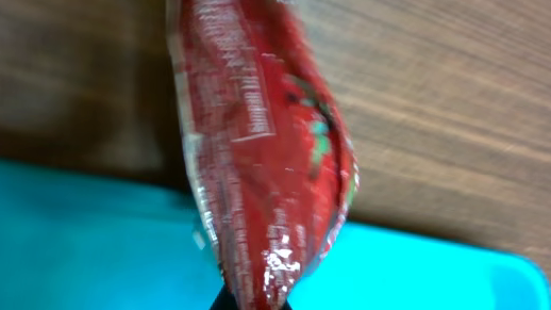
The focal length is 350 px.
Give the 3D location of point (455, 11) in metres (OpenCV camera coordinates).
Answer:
(0.063, -0.050, 0.126)

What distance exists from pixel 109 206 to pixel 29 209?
0.02 m

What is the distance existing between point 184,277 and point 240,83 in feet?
0.23

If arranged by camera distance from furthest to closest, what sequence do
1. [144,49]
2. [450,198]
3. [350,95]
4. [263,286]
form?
[450,198] > [350,95] > [144,49] > [263,286]

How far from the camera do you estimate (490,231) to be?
0.16 meters

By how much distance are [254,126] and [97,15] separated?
0.06 m

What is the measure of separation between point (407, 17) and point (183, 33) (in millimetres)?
80

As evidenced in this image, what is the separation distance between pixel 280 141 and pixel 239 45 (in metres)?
0.02

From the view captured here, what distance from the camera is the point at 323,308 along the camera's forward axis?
13.4 cm

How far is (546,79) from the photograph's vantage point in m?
0.15

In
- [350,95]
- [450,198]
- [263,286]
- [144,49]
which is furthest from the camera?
[450,198]

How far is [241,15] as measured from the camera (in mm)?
79

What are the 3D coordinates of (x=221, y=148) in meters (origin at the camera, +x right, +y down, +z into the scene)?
(-0.012, -0.001, 0.074)

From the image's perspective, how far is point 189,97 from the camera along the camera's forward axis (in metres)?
0.08

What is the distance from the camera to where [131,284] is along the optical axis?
0.11 meters

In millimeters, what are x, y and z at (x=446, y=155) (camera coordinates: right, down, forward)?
(67, 0, 141)

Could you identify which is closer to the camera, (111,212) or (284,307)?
(284,307)

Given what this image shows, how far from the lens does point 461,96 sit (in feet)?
0.45

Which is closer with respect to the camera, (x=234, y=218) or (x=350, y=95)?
(x=234, y=218)

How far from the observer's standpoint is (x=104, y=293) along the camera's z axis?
103mm

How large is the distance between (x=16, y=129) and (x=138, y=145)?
3.2cm

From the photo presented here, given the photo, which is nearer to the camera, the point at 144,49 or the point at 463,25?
the point at 144,49

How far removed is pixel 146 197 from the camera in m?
0.09
